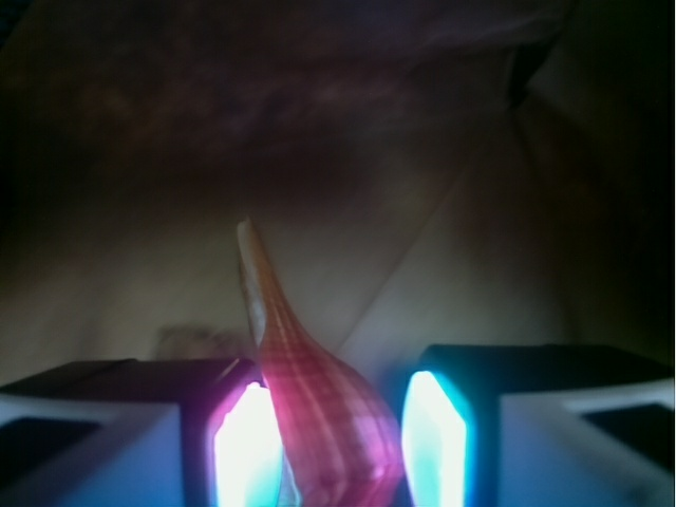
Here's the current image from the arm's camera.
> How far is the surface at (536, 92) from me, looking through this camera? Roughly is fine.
0.08m
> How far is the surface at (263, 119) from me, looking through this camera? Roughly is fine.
0.09m
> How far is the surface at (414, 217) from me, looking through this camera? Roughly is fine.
0.09m
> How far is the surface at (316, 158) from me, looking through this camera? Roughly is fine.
0.09m
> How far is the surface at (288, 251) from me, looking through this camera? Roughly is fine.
0.09m
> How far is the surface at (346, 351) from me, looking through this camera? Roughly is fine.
0.08m
